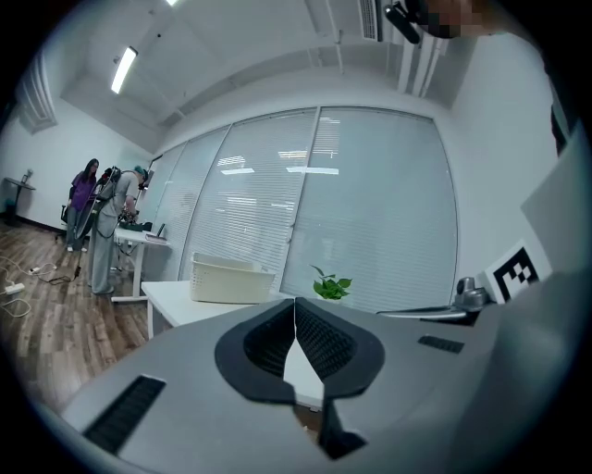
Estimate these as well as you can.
closer to camera: the surface at (x=187, y=293) or the surface at (x=180, y=323)?

the surface at (x=180, y=323)

70 cm: is the surface at (x=223, y=213) farther than that from the camera?

yes

Give me the depth of the surface at (x=331, y=147).

94.9 cm

Estimate how far from the lens the surface at (x=278, y=121) is.

118.8 cm

Of the surface at (x=322, y=273) and the surface at (x=388, y=158), which one is farther from the camera?

the surface at (x=388, y=158)

Please compute the straight-line distance between the surface at (x=331, y=147) and the surface at (x=388, y=158).

42.2 cm

The surface at (x=187, y=293) to the surface at (x=180, y=323), how far?

20.8 cm

